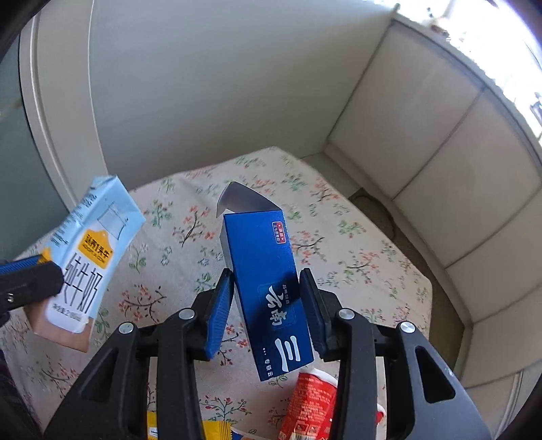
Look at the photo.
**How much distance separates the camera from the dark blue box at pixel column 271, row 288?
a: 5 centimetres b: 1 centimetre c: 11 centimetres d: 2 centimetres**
c

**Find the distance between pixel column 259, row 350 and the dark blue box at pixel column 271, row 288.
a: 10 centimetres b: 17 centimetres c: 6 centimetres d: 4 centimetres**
d

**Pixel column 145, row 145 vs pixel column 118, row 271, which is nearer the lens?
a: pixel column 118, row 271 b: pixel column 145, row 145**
a

